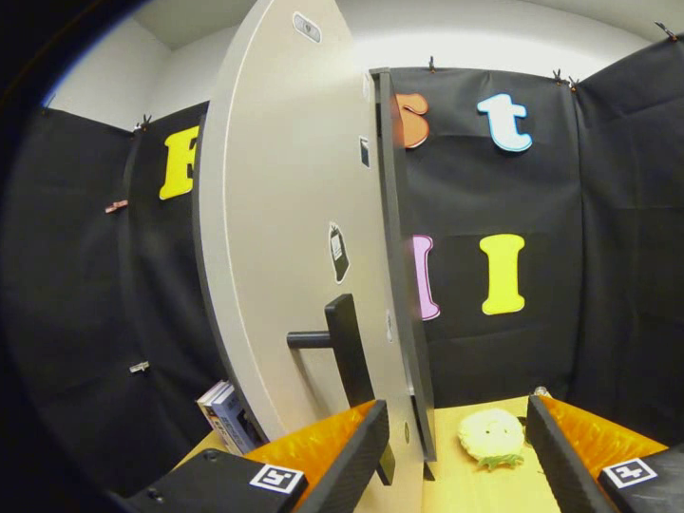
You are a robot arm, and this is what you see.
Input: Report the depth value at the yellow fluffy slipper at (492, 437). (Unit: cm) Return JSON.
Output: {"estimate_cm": 52.1}
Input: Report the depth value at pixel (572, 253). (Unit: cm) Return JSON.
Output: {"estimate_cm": 80.8}
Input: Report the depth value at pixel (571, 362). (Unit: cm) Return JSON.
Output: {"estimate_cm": 82.0}
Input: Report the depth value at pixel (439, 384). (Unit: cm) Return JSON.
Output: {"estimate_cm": 93.6}
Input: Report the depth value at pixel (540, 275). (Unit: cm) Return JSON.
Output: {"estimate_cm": 84.0}
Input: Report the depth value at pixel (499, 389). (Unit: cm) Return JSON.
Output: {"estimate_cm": 88.9}
